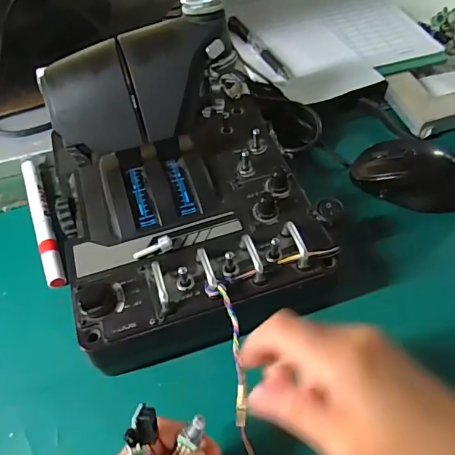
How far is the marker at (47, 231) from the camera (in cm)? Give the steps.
Opposite edges: (26, 160), (58, 287)
Actual span across the line of sight ≈ 11.6 cm
Apparent span = √((58 − 26)² + (287 − 160)²) = 131 px
Focal length ≈ 440 px
Distance from the camera = focal length × actual span / apparent span = 440 × 11.6 / 131 = 39.0 cm
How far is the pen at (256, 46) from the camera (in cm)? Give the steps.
Opposite edges: (228, 19), (290, 76)
Actual span across the line of sight ≈ 9.4 cm
Apparent span = √((290 − 228)² + (76 − 19)²) = 84 px
Distance from the camera = focal length × actual span / apparent span = 440 × 9.4 / 84 = 49.2 cm
